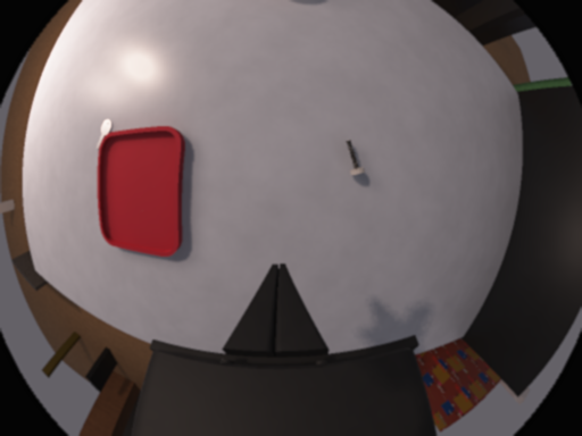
Tell me the distance from the camera to the bolt at pixel (x=354, y=160). Use mm. 234 mm.
Is the key at pixel (x=105, y=130) in excess of 98 mm from the lens? True or false? True.
What's the depth to the tray at pixel (x=141, y=189), in mm? 219 mm.
What is the direct line distance between the point at (x=382, y=35) and the key at pixel (x=105, y=130), in mm? 489 mm.
Looking at this photo, what's the depth of the point at (x=241, y=176), in mm? 236 mm.
Now determine: the point at (x=289, y=317) or the point at (x=308, y=240), which is farther from the camera? The point at (x=308, y=240).
Distance between the point at (x=289, y=317) and the tray at pixel (x=141, y=189) please
Use mm. 273 mm.
